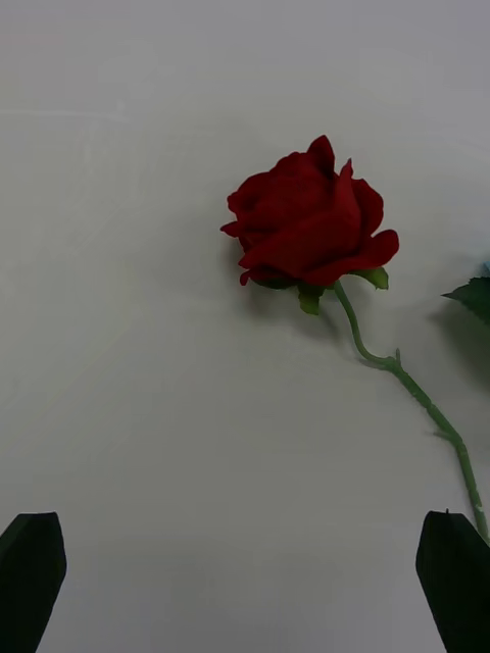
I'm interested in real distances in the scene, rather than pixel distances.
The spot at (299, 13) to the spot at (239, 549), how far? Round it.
~34 cm.
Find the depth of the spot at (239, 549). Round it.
~23 cm.
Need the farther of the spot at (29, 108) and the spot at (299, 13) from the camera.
The spot at (299, 13).
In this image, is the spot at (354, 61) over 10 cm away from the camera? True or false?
True.
